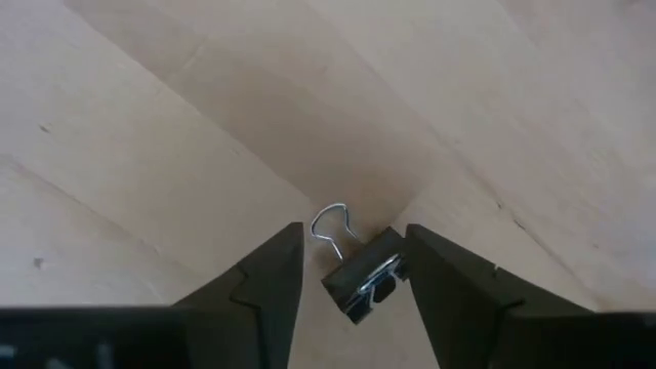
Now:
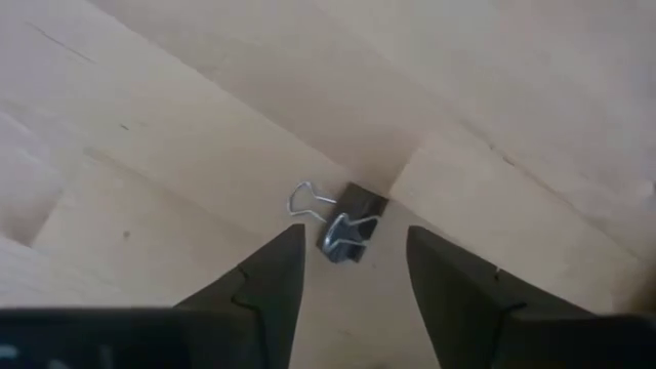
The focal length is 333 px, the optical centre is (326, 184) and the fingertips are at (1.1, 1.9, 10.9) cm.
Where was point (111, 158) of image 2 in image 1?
[23, 166]
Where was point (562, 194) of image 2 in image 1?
[571, 268]
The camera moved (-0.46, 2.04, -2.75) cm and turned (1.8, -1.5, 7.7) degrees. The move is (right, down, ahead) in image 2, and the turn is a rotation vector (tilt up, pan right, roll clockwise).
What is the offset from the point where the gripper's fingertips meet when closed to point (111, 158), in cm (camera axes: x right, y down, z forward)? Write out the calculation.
Match in image 1: (23, 166)
Lens distortion: small
Without the rotation = (23, 166) rotated by (-1.8, 1.5, -7.7) degrees = (39, 216)
Disparity in x = 39 - 111 = -72 px
Pixels from centre = 39 - 326 = -287 px
Depth = (focal length * move right - pixels from centre * move ahead) / disparity = (333 * (-0.46) - (-287) * (-2.75)) / (-72) = (-153.18 - 789.25) / (-72) = -942.43 / (-72) = 13.1 cm
Right of the camera = (x - centre x) * depth / focal length = (111 - 326) * 13.1 / 333 = -8.5 cm
Down from the camera = (y - centre y) * depth / focal length = (158 - 184) * 13.1 / 333 = -1.0 cm
Offset = (right, down, depth) - fingertips = (-8.5, -1.0, 13.1) - (1.1, 1.9, 10.9) = (-9.6, -2.9, 2.2) cm
If I closed now, would that point be between the fingertips? no
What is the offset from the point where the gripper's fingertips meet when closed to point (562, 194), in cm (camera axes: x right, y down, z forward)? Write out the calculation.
Match in image 1: (571, 268)
Lens distortion: small
Without the rotation = (571, 268) rotated by (-1.8, 1.5, -7.7) degrees = (597, 246)
Disparity in y = 246 - 194 = 52 px
Pixels from centre = 246 - 184 = 62 px
Depth = (focal length * move down - pixels from centre * move ahead) / disparity = (333 * 2.04 - 62 * (-2.75)) / 52 = (679.32 - (-170.5)) / 52 = 849.82 / 52 = 16.3 cm
Right of the camera = (x - centre x) * depth / focal length = (562 - 326) * 16.3 / 333 = 11.6 cm
Down from the camera = (y - centre y) * depth / focal length = (194 - 184) * 16.3 / 333 = 0.5 cm
Offset = (right, down, depth) - fingertips = (11.6, 0.5, 16.3) - (1.1, 1.9, 10.9) = (10.5, -1.4, 5.4) cm
If I closed now, would that point be between the fingertips? no
